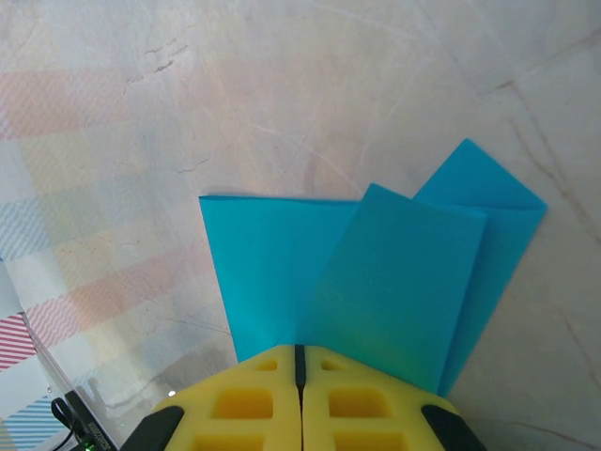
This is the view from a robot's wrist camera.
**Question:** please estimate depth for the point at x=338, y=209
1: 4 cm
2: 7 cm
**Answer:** 2

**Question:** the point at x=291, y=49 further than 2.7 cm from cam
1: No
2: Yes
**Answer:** 2

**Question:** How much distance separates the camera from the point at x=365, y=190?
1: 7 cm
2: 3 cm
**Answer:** 1

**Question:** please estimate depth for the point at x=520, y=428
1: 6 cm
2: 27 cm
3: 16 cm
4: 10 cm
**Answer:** 1

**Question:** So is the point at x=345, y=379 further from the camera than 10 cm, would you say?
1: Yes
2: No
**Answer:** 2

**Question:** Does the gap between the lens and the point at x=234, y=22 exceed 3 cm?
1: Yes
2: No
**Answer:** 1

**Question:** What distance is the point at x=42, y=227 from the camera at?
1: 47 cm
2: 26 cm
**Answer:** 2

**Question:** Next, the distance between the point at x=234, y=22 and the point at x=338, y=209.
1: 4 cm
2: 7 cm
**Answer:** 1

